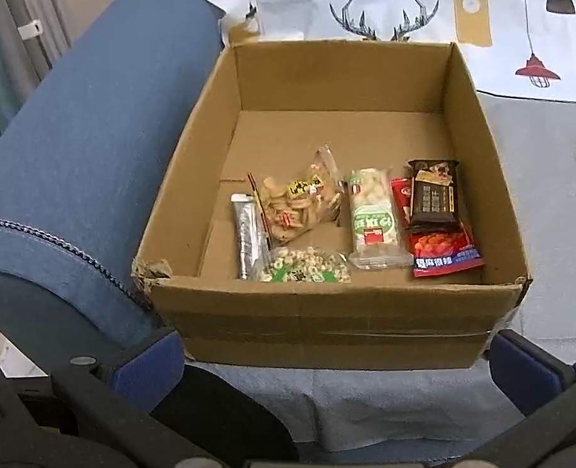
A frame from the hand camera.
Question: How much distance separates the camera from the printed cover at (544, 6)? Measure in cm. Round it.
Answer: 63cm

Question: camera to the green-label pack at (373, 217) distance pls
Measure in cm. Round it.
Answer: 42cm

Question: Next: the dark chocolate bar at (433, 192) or the blue sofa armrest at (87, 177), which is closer to the camera?
Answer: the blue sofa armrest

Question: does the open cardboard box at (334, 322) sit closer to the lens than the silver bar at (245, 232) does
Answer: yep

